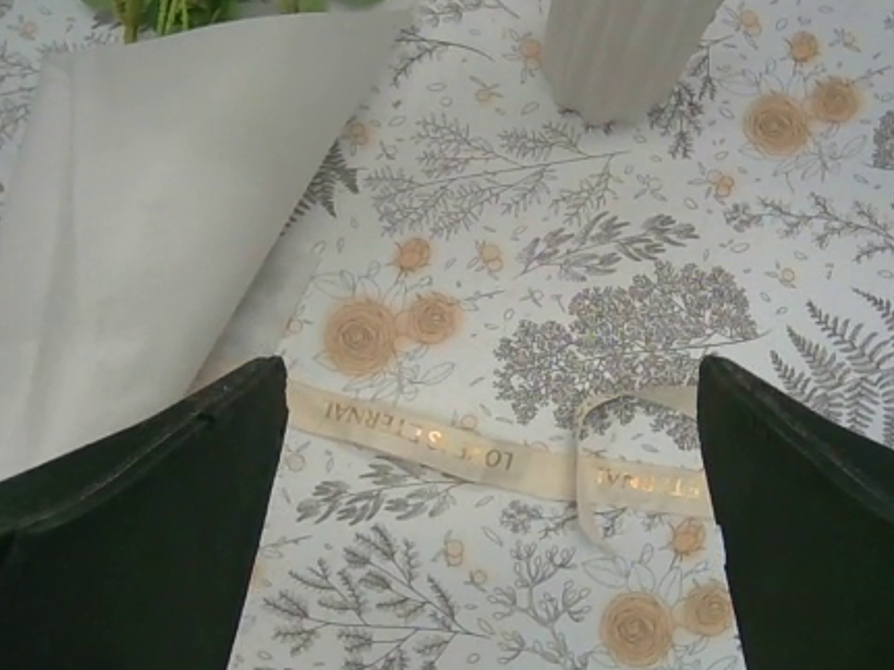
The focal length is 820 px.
Suppose the image is cut down the middle and the two halves trade places. Would the paper at pixel x=175, y=148 then sit in the right-hand half?
Yes.
If the gripper moved right, as seen from its wrist camera, would that carry it toward the rose at pixel x=635, y=633?
Yes.
Which has less clearance from the photo's top edge, the rose at pixel x=635, y=633 or the cream ribbon at pixel x=571, y=478?
The cream ribbon.
Sweeping left in the camera image, does the gripper travel toward or away from the rose at pixel x=635, y=633?
Away from.
